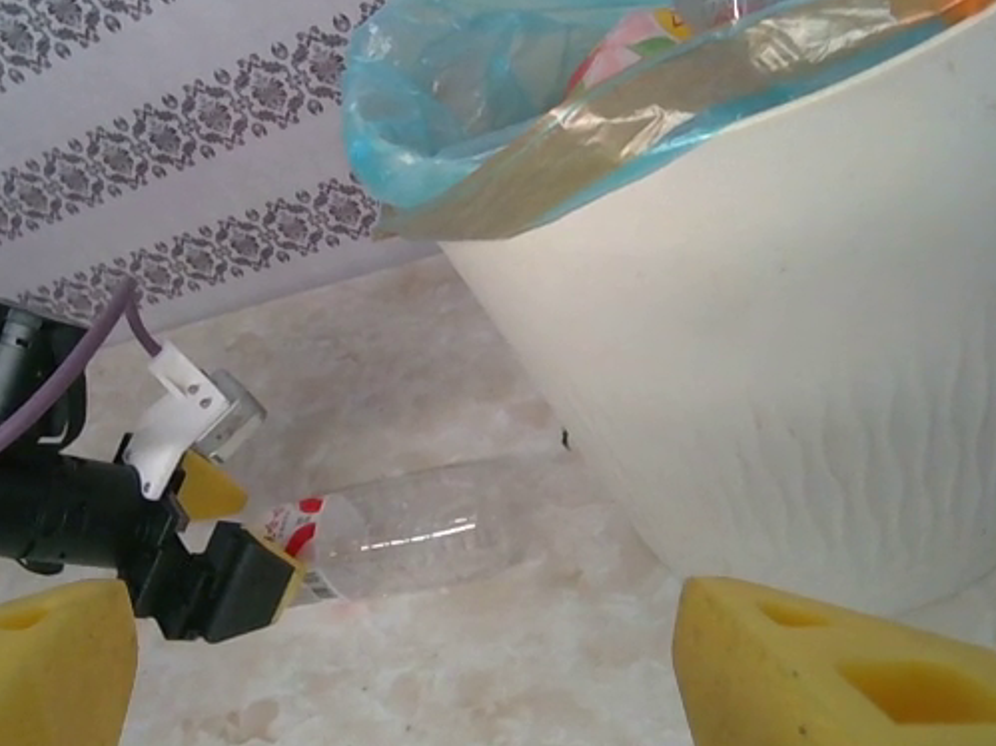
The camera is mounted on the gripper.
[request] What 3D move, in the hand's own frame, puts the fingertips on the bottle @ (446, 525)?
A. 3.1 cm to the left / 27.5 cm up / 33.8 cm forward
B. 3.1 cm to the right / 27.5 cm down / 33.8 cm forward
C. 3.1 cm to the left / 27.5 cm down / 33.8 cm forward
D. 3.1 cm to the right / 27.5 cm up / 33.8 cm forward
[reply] B. 3.1 cm to the right / 27.5 cm down / 33.8 cm forward
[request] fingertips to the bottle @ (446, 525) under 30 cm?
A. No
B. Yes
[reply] A. No
